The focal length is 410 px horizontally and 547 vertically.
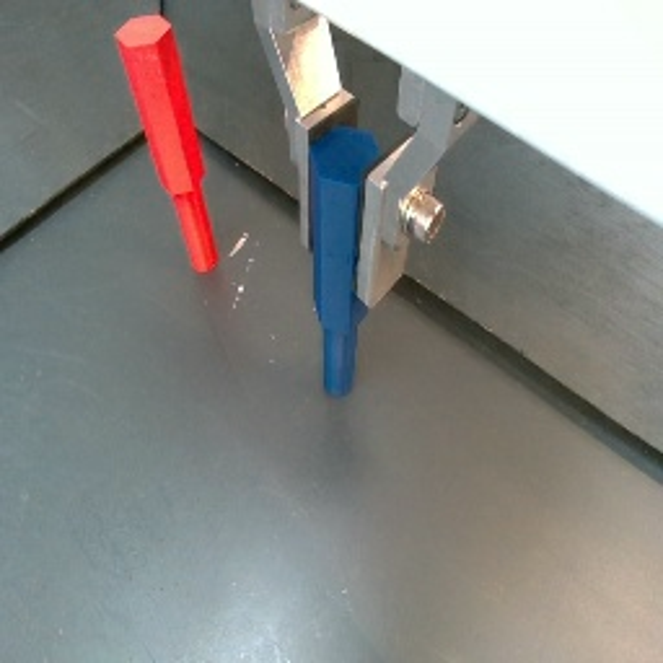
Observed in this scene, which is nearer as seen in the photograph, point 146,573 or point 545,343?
point 146,573

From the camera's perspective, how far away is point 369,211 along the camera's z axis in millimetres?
120

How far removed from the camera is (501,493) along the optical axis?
0.17 metres

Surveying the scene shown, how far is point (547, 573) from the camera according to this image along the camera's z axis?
0.16 m

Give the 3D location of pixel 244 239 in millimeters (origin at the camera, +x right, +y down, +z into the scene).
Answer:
(-49, -44, 251)

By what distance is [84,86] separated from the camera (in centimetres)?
27.5

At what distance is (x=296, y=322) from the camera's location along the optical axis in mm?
220

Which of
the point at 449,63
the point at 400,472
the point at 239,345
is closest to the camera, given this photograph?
the point at 449,63

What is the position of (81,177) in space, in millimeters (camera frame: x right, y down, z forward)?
(-165, -81, 275)

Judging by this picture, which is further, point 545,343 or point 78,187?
point 78,187

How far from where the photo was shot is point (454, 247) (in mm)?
209

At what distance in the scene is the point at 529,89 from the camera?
0.06 m

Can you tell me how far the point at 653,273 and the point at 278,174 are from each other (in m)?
0.20

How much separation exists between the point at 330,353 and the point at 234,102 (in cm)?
17.0

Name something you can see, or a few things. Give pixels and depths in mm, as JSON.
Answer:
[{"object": "grey floor", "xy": [312, 519], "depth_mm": 172}, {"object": "red stick", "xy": [172, 138], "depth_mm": 184}]

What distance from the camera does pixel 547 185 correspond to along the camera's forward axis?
0.19m

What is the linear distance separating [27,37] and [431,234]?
28.8cm

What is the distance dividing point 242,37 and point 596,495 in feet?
0.93
